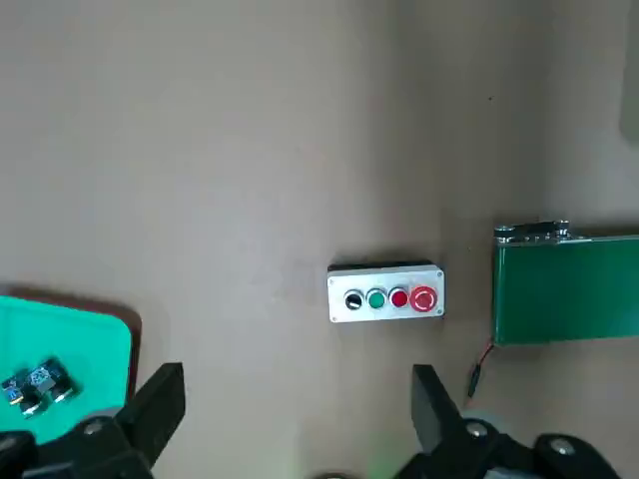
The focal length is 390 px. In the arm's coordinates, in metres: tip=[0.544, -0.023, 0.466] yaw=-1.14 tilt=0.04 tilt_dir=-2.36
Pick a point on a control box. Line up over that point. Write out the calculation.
Control box: at (397, 291)
Spot straight below the gripper: (316, 228)
Offset right in the image ≈ 0.118 m
Offset up in the image ≈ -0.084 m
Image right, in the arm's axes = (cos(yaw), sin(yaw)) = (cos(-1.14), sin(-1.14)) = (0.418, -0.909)
Image up, in the arm's axes = (-sin(yaw), cos(yaw)) = (0.909, 0.418)
Move = offset right × image right + offset up × image up = 0.118 × (0.418, -0.909) + (-0.084) × (0.909, 0.418) = (-0.027, -0.142) m
New position = tip + move = (0.544, -0.023) + (-0.027, -0.142) = (0.517, -0.165) m
Distance to move = √((-0.027)² + (-0.142)²) = 0.145 m
Lined up before moving (within 0.02 m)? 0.145 ≥ 0.02, so no
